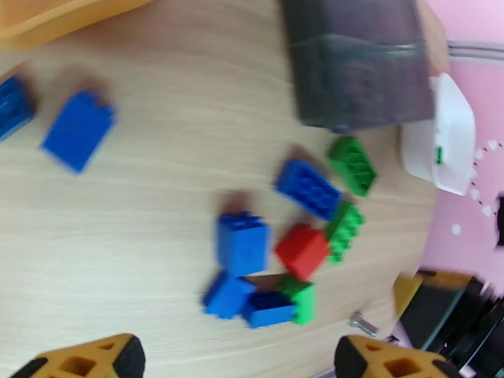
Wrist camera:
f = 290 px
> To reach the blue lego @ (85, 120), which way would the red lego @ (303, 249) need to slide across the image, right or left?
left
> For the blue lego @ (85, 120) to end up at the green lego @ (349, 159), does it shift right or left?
right
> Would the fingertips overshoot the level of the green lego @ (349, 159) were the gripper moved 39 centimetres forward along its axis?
yes
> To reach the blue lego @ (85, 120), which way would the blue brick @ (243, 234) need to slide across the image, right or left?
left
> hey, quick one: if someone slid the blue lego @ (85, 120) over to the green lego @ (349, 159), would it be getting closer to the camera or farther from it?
farther
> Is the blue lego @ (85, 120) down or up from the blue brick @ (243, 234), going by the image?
up
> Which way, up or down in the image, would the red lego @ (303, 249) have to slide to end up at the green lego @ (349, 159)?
up
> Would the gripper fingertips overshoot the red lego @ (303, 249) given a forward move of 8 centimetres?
no
